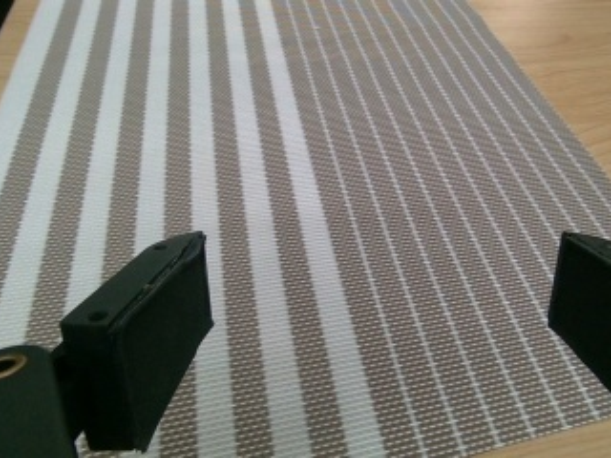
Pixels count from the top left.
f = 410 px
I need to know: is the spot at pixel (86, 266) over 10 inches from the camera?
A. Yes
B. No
B
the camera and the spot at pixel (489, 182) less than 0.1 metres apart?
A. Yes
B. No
B
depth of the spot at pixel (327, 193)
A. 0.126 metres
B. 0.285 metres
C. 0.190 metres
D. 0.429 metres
C
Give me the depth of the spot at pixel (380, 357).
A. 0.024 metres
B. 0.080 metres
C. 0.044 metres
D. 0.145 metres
D
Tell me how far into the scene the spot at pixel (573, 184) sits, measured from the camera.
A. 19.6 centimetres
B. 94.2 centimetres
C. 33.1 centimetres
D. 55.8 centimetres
A
